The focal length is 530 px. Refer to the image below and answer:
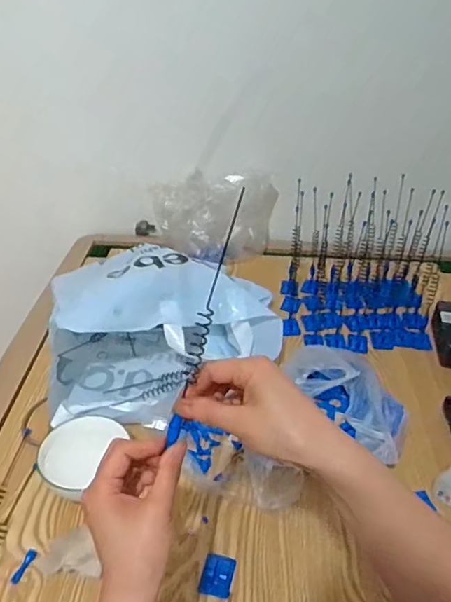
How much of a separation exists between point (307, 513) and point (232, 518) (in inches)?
3.73

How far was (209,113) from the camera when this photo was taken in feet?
4.03

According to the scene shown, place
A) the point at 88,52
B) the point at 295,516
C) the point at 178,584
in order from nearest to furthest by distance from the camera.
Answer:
the point at 178,584 → the point at 295,516 → the point at 88,52

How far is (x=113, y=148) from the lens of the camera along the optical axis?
128.4 cm

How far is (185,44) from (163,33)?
0.174 feet

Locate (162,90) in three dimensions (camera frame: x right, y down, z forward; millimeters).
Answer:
(-148, -491, 1244)

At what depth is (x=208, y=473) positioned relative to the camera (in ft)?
2.32

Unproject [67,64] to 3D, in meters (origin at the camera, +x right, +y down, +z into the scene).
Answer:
(-0.365, -0.547, 1.236)

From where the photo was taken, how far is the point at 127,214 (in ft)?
4.24

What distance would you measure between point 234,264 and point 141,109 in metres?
0.45

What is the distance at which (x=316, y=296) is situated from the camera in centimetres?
104.0

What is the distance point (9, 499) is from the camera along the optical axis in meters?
0.68

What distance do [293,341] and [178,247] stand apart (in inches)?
13.86

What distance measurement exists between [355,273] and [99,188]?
2.167 ft

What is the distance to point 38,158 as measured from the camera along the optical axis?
1.31m

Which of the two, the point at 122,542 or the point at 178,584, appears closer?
the point at 122,542

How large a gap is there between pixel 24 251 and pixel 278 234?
2.088 ft

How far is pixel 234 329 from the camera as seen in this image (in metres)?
0.84

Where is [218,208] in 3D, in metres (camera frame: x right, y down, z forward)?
(-0.015, -0.191, 1.103)

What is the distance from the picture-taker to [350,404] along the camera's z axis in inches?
30.49

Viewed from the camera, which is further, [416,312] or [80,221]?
[80,221]

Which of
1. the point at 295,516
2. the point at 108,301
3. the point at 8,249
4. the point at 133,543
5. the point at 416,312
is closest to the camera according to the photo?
the point at 133,543

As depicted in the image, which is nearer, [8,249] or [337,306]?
[337,306]
